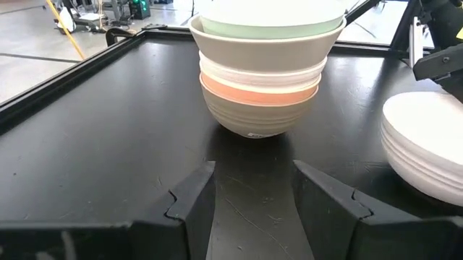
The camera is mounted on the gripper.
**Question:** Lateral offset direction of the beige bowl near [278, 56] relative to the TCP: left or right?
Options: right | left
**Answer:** right

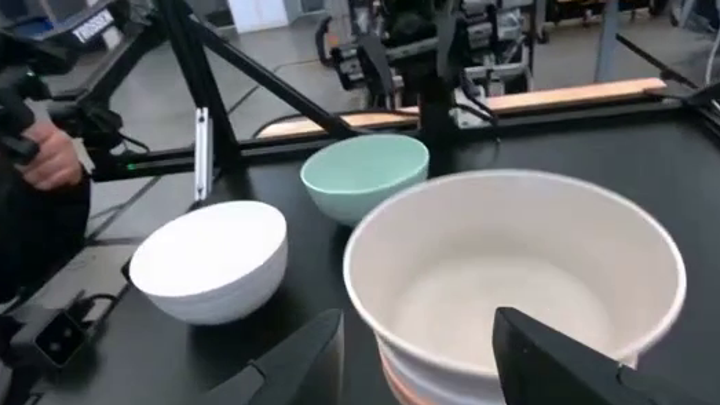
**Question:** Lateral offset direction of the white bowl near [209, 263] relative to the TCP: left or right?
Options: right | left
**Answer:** left

